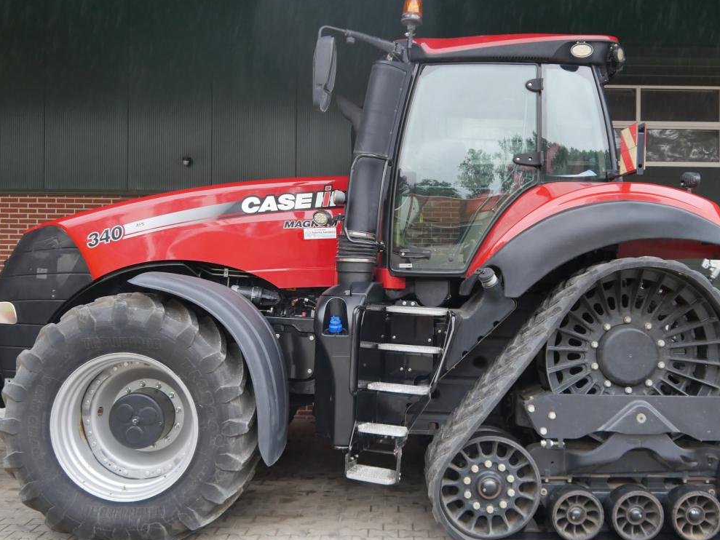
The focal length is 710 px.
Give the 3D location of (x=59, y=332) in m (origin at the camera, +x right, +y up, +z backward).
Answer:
(-1.68, -0.35, -4.03)

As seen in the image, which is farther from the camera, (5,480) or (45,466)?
(5,480)

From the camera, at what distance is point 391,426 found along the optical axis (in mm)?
3972

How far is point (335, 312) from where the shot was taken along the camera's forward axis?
4.01m

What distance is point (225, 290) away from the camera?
4190 mm

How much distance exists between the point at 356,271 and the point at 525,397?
122cm

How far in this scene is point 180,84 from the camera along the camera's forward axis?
8140mm

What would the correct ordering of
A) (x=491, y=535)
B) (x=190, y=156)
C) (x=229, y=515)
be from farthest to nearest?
(x=190, y=156) → (x=229, y=515) → (x=491, y=535)

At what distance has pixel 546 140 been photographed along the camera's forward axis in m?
4.10

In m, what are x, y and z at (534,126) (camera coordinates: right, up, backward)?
(1.03, 0.84, -4.12)

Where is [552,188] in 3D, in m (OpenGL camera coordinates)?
(1.11, 0.47, -4.03)

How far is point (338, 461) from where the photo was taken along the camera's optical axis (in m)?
5.89

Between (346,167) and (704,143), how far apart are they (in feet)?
13.8

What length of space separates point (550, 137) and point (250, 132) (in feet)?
15.5

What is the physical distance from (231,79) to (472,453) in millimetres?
5719

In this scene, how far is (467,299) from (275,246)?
4.26ft

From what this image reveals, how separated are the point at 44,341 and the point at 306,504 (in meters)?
1.96

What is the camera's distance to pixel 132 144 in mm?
8158

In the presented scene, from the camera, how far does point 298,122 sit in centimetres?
809

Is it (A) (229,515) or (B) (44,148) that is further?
(B) (44,148)

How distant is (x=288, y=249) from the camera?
463cm

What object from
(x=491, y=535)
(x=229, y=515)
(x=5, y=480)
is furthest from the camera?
(x=5, y=480)

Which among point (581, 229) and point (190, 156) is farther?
point (190, 156)
